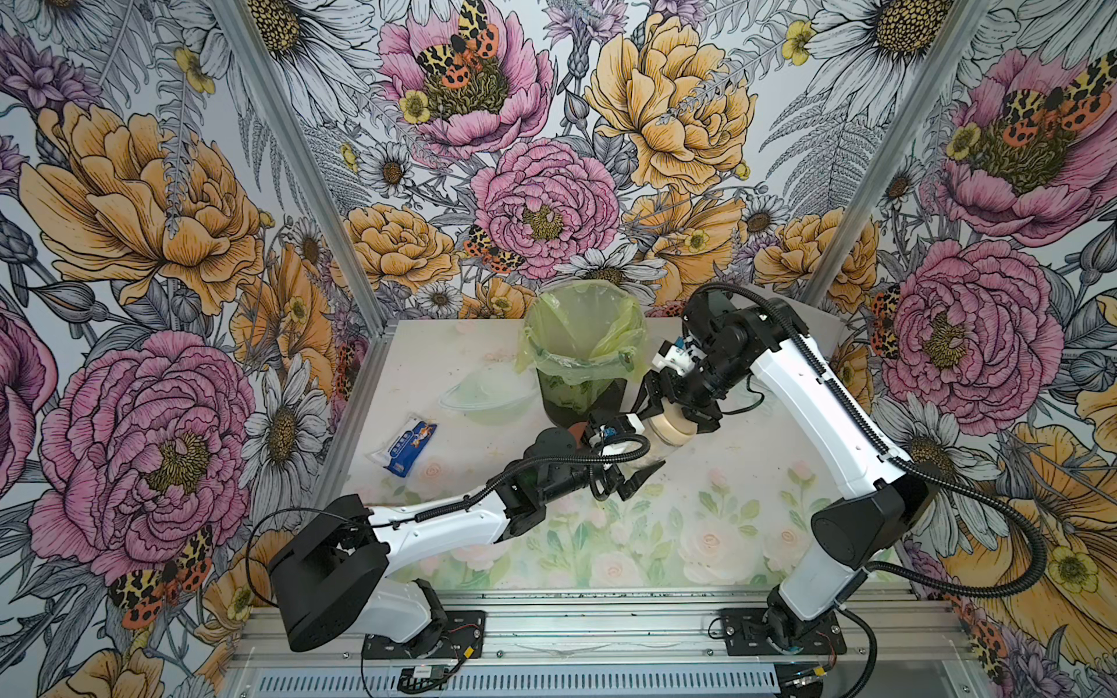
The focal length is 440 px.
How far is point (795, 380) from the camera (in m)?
0.492
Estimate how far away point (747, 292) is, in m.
0.547
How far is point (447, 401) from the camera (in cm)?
107.4
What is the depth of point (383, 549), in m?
0.447
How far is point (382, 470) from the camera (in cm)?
93.4
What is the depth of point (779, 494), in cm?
92.4
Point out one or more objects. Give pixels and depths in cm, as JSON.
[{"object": "green plastic bin liner", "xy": [577, 331], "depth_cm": 93.4}, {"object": "aluminium base rail", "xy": [538, 644], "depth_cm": 74.4}, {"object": "blue snack packet", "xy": [401, 451], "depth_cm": 94.8}]
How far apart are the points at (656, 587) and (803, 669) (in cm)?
25.8
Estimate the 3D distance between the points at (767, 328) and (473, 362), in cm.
79.6
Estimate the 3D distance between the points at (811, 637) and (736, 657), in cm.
12.4
